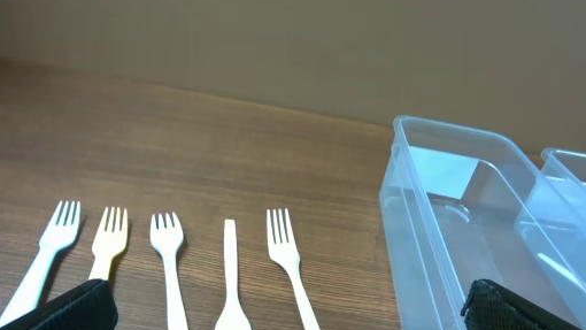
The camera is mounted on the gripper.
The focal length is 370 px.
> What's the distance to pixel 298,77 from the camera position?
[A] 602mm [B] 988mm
[A] 602mm
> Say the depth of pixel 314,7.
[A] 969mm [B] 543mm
[B] 543mm
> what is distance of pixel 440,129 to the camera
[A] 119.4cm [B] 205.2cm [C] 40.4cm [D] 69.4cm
[C] 40.4cm
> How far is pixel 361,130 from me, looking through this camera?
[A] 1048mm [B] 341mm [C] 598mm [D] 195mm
[C] 598mm
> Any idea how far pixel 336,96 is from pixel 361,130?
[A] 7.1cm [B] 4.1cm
[A] 7.1cm
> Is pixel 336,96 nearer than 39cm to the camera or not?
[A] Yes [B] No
[B] No
